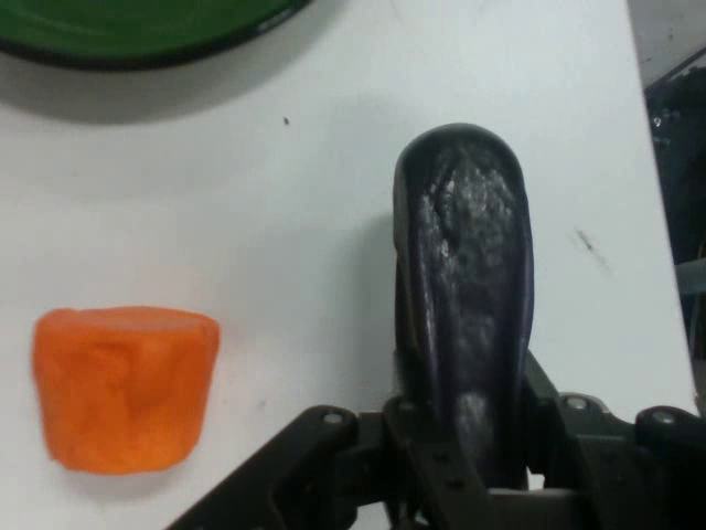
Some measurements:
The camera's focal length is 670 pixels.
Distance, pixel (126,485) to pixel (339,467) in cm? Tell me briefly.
Going straight from pixel (126,485) to pixel (339,467) covers 14.3 centimetres.

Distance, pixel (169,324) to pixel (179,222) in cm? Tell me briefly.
Going straight from pixel (169,324) to pixel (179,222) covers 4.5 centimetres.

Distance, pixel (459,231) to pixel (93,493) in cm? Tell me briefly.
Going straight from pixel (459,231) to pixel (93,493) covers 16.8 centimetres.

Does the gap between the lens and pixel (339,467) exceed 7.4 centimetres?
Yes.

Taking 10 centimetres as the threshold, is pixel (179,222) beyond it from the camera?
Yes.

